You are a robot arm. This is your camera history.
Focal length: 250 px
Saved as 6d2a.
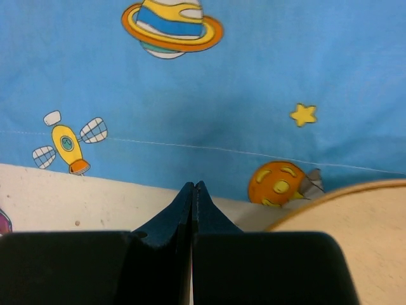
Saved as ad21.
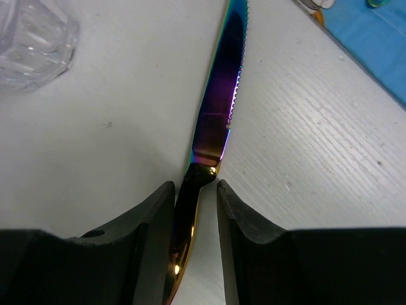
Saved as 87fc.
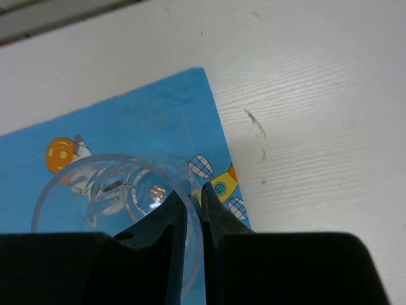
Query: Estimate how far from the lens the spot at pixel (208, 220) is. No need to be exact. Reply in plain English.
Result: 87 mm.
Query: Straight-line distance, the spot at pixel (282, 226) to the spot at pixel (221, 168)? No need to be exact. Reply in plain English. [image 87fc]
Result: About 74 mm apart.
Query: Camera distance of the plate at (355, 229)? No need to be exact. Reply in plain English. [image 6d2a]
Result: Maybe 132 mm.
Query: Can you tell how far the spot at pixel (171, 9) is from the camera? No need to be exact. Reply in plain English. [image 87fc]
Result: It's about 217 mm away.
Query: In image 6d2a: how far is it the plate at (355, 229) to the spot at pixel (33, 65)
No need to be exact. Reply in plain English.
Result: Just about 222 mm.
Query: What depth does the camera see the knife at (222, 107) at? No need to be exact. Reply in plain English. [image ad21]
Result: I'd estimate 141 mm.
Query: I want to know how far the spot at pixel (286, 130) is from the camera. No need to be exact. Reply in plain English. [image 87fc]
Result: That's 213 mm.
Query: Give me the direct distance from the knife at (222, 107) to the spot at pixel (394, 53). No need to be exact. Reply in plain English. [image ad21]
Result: They're about 102 mm apart.
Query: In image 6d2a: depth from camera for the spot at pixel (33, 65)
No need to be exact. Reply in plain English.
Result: That's 167 mm.
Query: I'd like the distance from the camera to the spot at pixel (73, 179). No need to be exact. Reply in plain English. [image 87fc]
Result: Somewhere near 228 mm.
